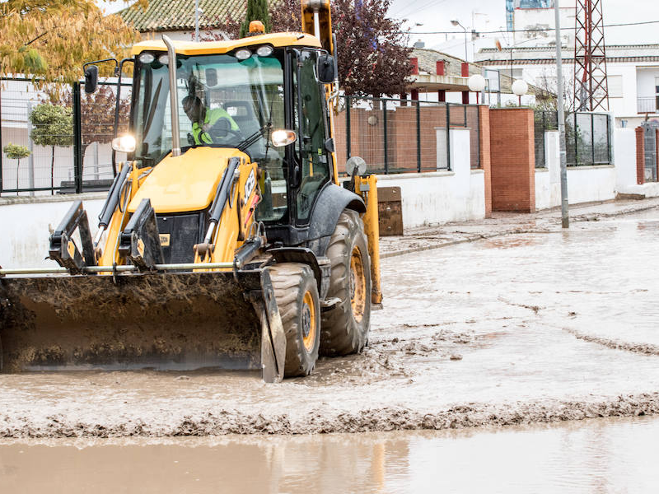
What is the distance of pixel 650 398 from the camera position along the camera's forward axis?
7.93 m

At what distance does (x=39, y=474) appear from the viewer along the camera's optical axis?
6.46 m

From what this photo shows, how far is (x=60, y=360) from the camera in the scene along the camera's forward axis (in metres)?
8.74

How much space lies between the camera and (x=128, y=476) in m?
6.37

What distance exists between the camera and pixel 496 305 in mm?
13850

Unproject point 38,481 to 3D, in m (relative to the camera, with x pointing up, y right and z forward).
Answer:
(-1.30, -1.62, 6.33)

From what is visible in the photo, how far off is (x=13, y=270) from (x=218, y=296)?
1629 millimetres

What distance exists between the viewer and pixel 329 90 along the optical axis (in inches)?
452

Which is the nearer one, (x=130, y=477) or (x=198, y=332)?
(x=130, y=477)

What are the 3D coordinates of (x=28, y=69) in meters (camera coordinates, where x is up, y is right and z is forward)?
(2.62, -4.44, 16.79)

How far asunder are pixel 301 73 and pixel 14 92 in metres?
8.51

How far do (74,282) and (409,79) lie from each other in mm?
33516

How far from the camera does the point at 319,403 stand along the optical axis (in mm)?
7794

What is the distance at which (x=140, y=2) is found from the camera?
22.2m

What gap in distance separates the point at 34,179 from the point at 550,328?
896 cm

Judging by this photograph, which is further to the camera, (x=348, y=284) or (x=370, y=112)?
(x=370, y=112)

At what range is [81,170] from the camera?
18098 mm

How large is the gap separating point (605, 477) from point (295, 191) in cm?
444

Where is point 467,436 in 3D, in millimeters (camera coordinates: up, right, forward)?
(-1197, 870, 7157)

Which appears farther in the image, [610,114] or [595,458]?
[610,114]

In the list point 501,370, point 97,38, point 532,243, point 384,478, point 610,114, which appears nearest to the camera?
point 384,478

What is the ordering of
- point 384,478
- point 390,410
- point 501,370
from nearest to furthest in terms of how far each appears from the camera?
point 384,478 < point 390,410 < point 501,370

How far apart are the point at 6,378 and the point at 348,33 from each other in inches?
1042
